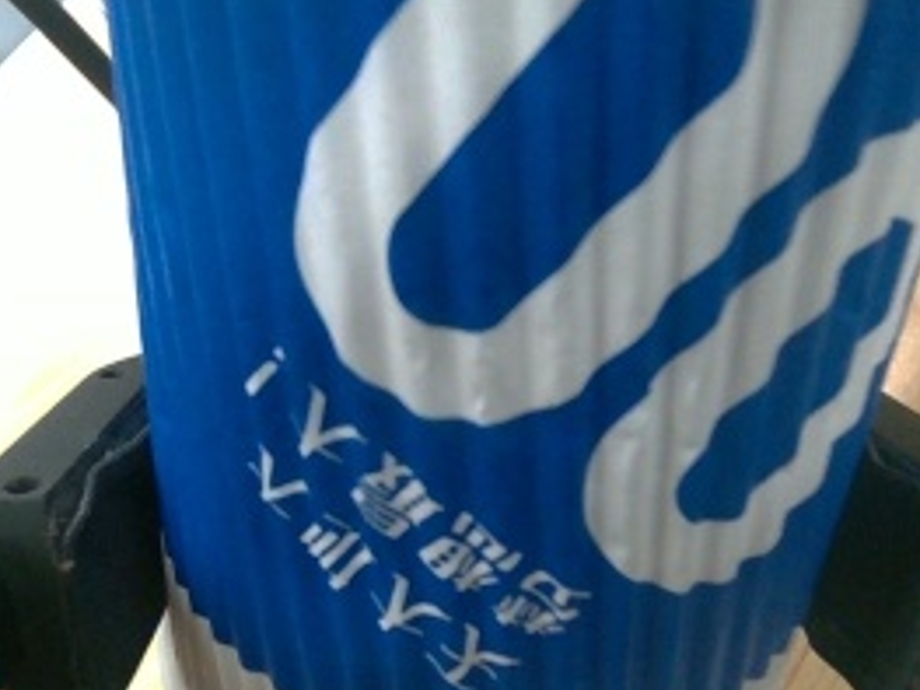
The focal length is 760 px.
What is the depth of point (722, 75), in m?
0.05
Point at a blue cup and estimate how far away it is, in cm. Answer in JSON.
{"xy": [519, 373], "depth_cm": 5.5}
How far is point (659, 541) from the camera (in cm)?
6.2
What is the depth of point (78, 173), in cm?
34.3
